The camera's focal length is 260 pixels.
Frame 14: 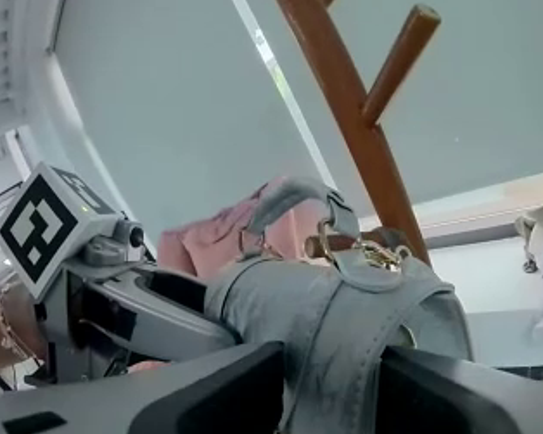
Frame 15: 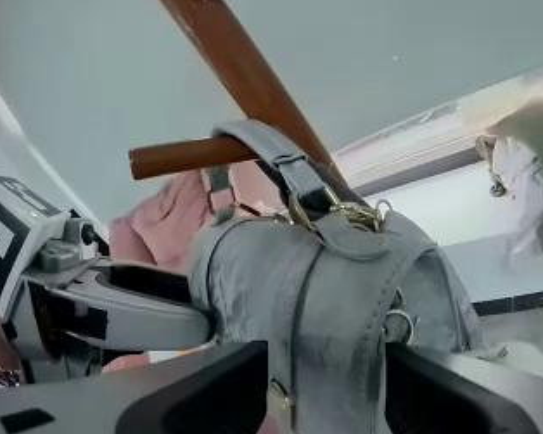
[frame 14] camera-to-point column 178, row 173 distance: 1310 mm.
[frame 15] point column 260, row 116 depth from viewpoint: 161 mm.
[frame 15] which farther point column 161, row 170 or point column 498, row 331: Point column 498, row 331.
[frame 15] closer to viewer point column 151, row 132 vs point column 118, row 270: Point column 118, row 270.
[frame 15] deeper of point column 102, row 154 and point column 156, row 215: Point column 102, row 154.
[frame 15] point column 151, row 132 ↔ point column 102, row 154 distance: 471 mm.
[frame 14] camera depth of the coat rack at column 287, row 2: 163 mm.
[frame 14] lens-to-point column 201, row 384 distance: 75 mm.
